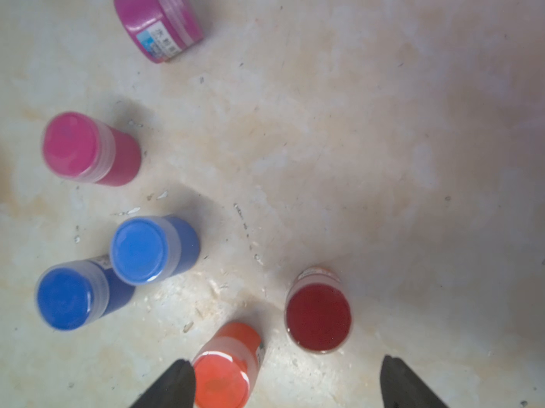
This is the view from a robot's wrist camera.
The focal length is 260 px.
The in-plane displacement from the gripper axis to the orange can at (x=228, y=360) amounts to 1.2 in left and 1.0 in down.
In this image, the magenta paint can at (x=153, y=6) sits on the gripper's left.
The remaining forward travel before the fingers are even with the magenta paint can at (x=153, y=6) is 3.9 in.
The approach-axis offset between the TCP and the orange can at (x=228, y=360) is 0.7 in.
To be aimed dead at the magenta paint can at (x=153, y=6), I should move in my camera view up.
